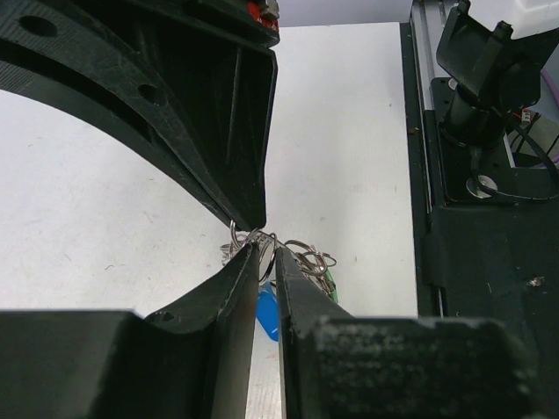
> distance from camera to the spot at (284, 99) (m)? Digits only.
0.484
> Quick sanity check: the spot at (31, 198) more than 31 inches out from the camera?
No.
